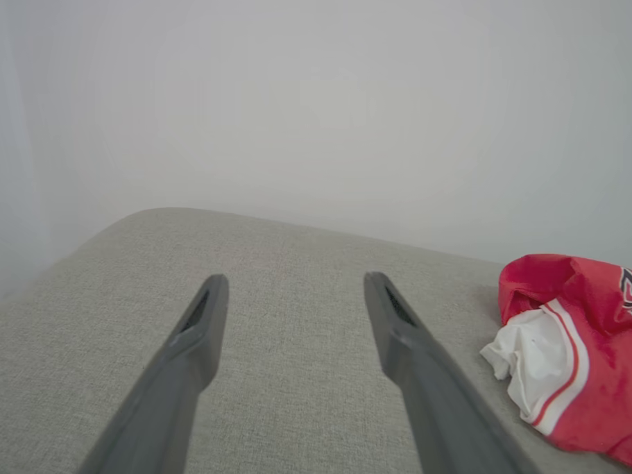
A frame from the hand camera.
what is distance of pixel <258, 243> to the camera
Reply in plain English. From where the picture was taken, pixel <258, 243> is about 44.0 centimetres away.
Check whether the distance from the camera to pixel <110, 236> exceeds 20 centimetres. Answer yes or no. yes
Taking pixel <129, 237> as the closer one, how much farther is pixel <235, 134>? Reply in plain English. The distance from the camera to pixel <235, 134> minus the distance to pixel <129, 237> comes out to 18.5 centimetres.
Find out if pixel <53, 275> is farther than 16 centimetres from the camera
Answer yes or no. yes
